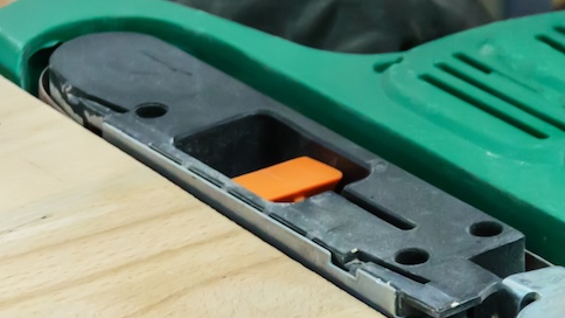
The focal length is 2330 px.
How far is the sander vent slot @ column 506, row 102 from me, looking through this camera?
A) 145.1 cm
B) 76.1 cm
B)
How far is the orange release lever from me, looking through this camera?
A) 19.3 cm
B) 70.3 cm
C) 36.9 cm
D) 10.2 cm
B)
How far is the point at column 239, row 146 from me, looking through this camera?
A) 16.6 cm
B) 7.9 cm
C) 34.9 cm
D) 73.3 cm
D)
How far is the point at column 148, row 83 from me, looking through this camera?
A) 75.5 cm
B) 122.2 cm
A)
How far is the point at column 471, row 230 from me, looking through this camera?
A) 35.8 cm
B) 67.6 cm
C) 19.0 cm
B)
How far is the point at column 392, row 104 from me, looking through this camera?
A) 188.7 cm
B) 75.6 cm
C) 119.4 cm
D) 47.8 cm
B)
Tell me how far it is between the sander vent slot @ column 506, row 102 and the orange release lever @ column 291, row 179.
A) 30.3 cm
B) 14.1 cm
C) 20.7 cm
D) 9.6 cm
D)
